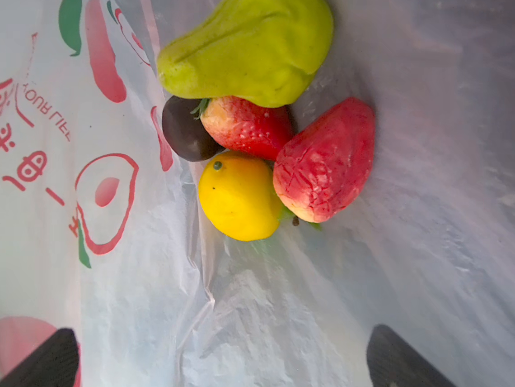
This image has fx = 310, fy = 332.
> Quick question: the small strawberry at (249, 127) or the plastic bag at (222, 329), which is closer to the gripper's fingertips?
The small strawberry
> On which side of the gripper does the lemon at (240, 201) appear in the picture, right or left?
Right
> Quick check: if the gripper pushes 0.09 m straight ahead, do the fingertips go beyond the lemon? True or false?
False
